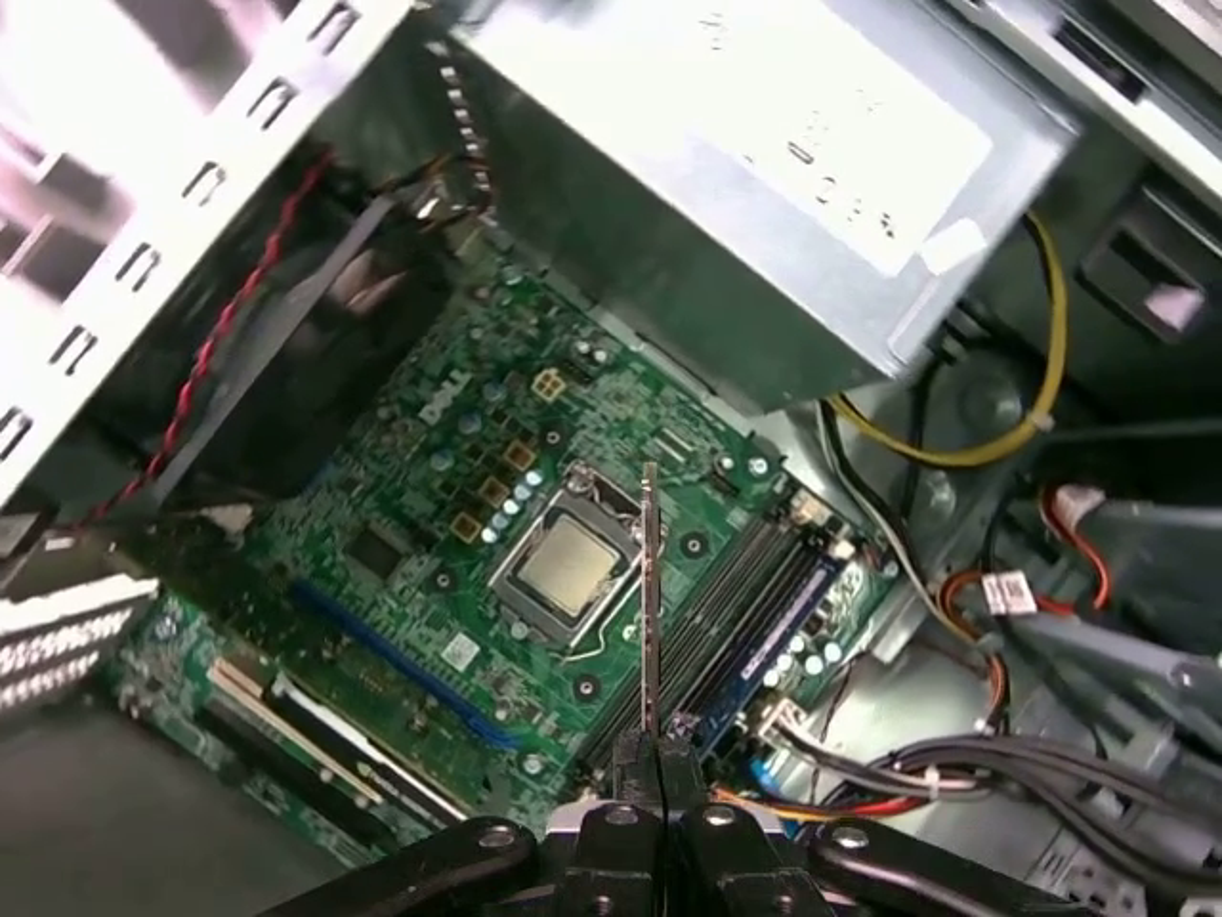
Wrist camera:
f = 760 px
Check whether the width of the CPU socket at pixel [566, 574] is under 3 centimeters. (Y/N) N
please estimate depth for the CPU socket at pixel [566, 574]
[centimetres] 31.4 centimeters from the camera.
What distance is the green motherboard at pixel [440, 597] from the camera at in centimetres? 31.7 centimeters or so.
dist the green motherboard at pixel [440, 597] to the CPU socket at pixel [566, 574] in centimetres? Somewhere around 5.4 centimeters.
